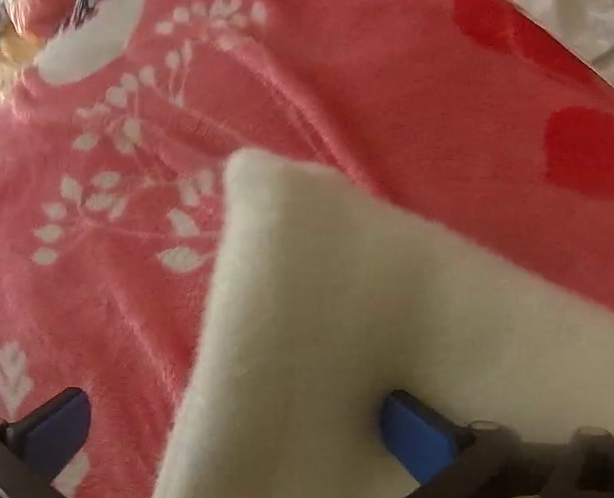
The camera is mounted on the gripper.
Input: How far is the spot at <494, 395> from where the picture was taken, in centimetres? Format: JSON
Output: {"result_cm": 11.9}
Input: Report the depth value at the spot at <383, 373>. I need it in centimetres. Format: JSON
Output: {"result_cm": 12.9}
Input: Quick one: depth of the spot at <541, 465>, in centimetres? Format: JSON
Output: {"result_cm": 7.7}
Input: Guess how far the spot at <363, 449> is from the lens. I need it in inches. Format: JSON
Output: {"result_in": 5.0}
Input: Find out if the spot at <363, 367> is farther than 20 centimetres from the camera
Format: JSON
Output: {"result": false}
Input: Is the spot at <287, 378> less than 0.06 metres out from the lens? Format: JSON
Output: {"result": false}
